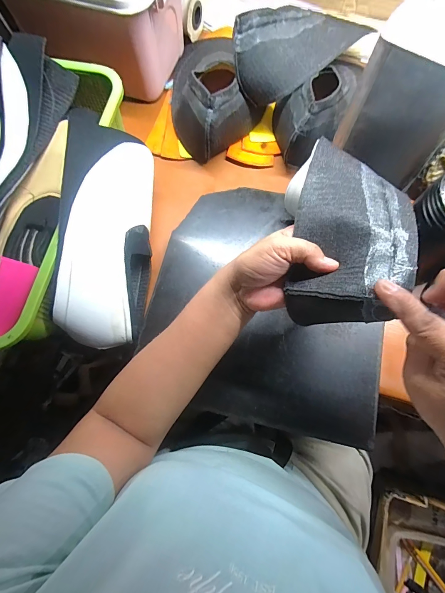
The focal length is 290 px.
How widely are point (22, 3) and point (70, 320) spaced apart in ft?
1.607

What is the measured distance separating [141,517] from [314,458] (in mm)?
330

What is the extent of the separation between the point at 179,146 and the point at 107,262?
0.258 meters

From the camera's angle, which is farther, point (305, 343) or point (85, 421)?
point (305, 343)

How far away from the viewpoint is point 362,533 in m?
0.433

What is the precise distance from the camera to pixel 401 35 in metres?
0.256

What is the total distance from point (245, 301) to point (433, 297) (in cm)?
15.1

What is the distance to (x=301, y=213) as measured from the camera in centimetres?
27.4

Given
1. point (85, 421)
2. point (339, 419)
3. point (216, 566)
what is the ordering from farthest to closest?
point (339, 419) > point (85, 421) > point (216, 566)

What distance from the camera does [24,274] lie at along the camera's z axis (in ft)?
1.151

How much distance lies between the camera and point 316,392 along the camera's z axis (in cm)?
36.7

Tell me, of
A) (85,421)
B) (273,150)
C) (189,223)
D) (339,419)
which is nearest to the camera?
(85,421)

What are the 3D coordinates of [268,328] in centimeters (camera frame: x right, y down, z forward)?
(6.2, 4.3, 39.0)

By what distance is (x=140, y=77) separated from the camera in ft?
1.582

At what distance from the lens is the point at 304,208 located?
0.273 metres

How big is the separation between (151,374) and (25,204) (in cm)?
28.9

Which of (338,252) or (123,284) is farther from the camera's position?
(123,284)

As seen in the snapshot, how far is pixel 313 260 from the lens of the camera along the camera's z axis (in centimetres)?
25.4

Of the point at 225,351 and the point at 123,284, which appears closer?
the point at 225,351

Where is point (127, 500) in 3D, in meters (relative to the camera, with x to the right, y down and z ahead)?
(-0.074, 0.161, 0.225)

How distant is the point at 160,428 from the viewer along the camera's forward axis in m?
0.318

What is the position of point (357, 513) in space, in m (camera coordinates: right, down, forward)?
(0.205, 0.330, 0.429)

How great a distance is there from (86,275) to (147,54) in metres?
0.365
